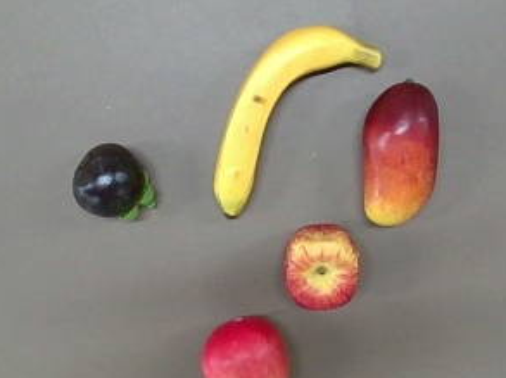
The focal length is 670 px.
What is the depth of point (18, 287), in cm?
61.8
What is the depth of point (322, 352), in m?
0.62
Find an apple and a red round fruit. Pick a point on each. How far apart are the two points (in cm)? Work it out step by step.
Apple: pixel (323, 252), depth ≈ 55.1 cm
Red round fruit: pixel (246, 365), depth ≈ 56.2 cm
Difference in the image plane ≈ 11.5 cm
Depth difference = 56.2 - 55.1 = 1.1 cm
Total distance = √(difference in the image plane² + depth difference²) = √(11.5² + 1.1²) = 11.6 cm
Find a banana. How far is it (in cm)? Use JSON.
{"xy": [304, 52], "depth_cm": 55.1}
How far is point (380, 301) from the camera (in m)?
0.61
